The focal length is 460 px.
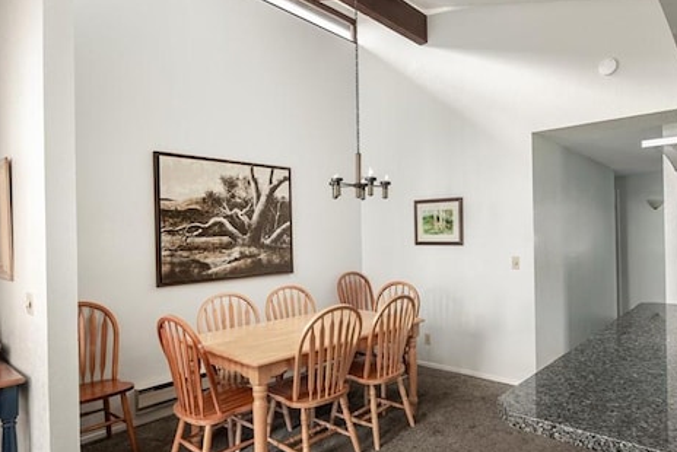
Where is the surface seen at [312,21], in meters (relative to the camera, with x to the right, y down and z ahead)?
(-0.24, -2.09, 4.75)

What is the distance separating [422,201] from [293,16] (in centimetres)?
221

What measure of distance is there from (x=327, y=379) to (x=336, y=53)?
142 inches

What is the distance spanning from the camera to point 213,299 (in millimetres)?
3571

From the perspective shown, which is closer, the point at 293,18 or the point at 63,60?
the point at 63,60

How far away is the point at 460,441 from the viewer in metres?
2.91

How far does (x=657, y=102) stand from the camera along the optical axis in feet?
10.3

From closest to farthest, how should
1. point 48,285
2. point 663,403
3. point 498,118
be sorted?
point 663,403 < point 48,285 < point 498,118

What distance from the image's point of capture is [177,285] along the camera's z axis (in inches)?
145

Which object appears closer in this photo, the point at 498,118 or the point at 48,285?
the point at 48,285

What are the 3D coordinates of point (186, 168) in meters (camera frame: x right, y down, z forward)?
(-1.18, -0.45, 3.74)

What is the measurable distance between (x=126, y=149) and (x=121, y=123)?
187 millimetres

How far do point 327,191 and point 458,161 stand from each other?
4.61ft

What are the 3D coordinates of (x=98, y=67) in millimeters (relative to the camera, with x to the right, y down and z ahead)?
(-1645, -1093, 3363)

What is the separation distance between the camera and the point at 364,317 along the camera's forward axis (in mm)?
3673

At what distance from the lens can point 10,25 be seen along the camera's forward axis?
8.62 feet

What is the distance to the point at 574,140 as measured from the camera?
4.12 meters

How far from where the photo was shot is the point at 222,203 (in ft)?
13.0

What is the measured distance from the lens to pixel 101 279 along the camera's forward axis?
11.0 feet

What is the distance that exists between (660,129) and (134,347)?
449 centimetres

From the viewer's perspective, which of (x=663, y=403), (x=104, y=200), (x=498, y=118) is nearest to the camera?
(x=663, y=403)

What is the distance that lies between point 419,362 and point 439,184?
187 cm

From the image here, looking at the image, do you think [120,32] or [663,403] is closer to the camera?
[663,403]
